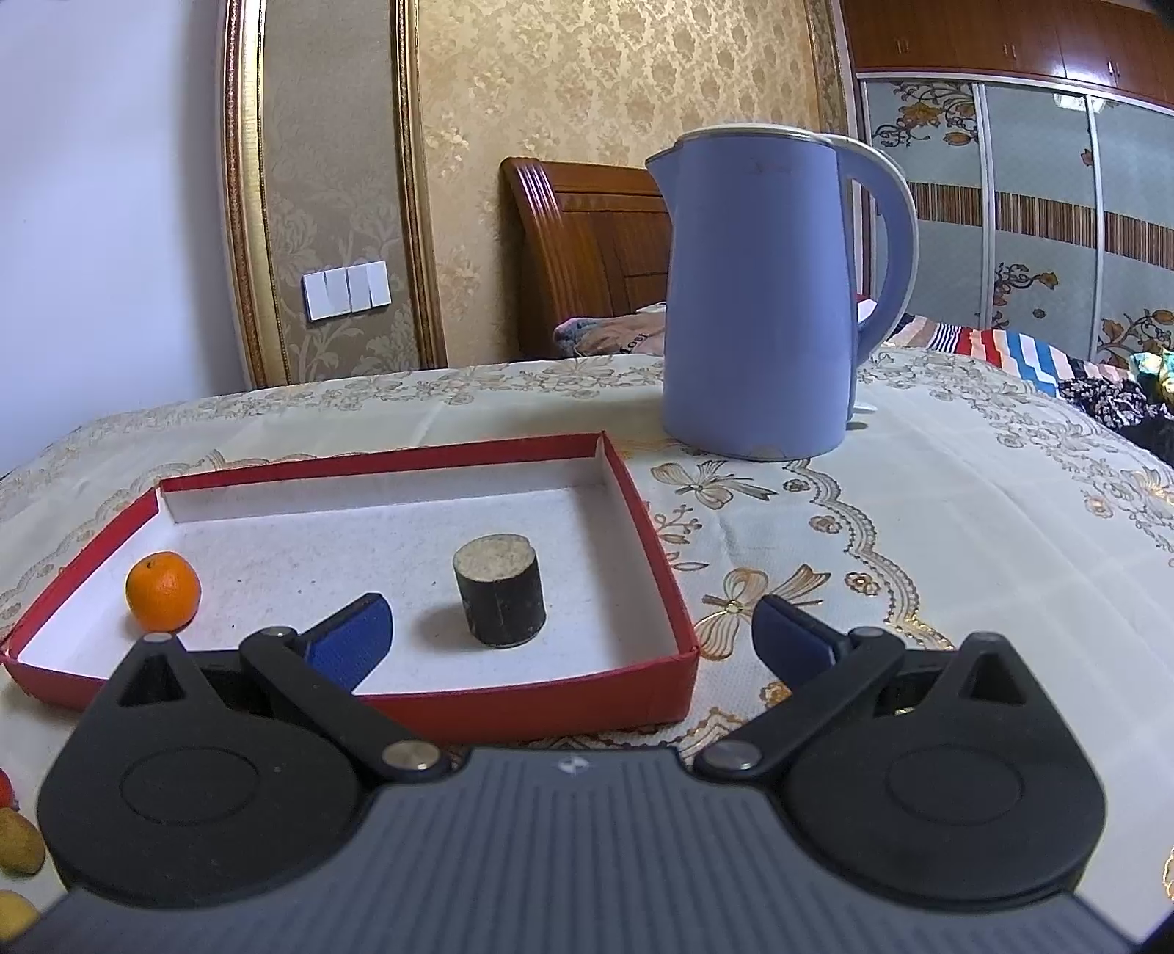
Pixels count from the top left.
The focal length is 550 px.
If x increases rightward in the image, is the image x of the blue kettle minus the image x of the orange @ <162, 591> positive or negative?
Positive.
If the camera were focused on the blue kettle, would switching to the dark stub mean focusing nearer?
Yes.
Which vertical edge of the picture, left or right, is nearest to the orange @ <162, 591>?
Left.
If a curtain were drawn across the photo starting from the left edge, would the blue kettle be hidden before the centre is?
No.
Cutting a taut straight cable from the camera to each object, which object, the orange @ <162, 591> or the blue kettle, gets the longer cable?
The blue kettle.
